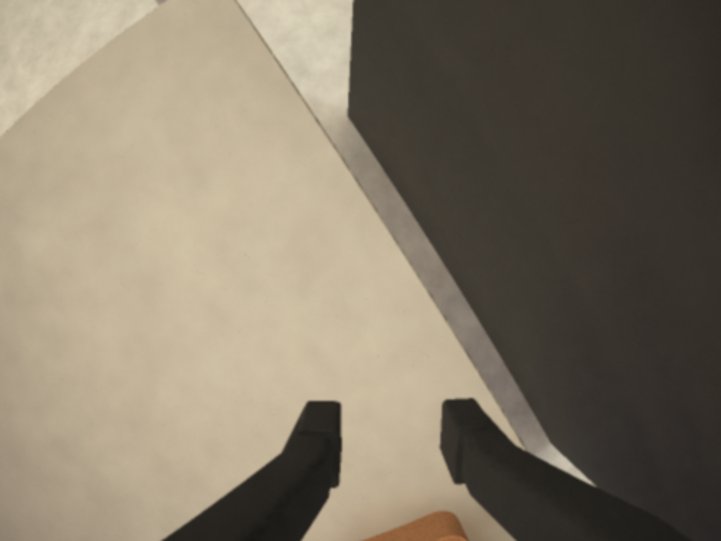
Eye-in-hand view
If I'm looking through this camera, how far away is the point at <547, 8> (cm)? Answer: 21.2 cm
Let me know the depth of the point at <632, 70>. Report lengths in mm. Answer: 186 mm
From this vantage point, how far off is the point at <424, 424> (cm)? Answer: 30.6 cm
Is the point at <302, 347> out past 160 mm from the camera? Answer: yes
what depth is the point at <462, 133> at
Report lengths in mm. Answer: 457 mm
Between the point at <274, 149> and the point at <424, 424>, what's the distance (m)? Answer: 0.217 m
